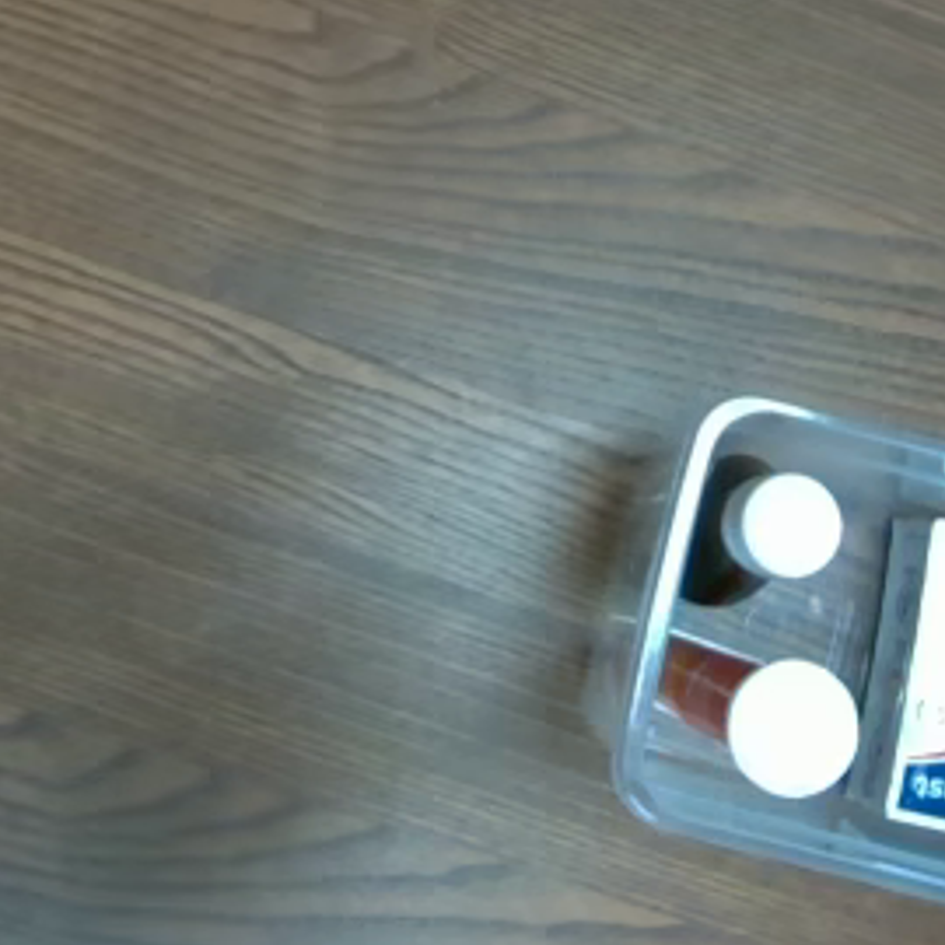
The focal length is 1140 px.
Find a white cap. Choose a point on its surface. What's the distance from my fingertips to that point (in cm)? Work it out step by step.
Where the fingertips would meet: at (427, 808), depth ~ 9.5 cm
White cap: at (796, 722), depth ~ 29.0 cm
Forward = object depth - fingertip depth = 29.0 - 9.5 = 19.5 cm
Right of the fingertips ~ 9.2 cm
Down from the fingertips ~ 4.7 cm
Distance = sqrt(forward**2 + right**2 + down**2) = sqrt(19.5**2 + 9.2**2 + 4.7**2) = 22.1 cm
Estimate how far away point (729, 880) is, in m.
0.422
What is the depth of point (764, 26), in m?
0.464
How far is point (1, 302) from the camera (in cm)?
41.9
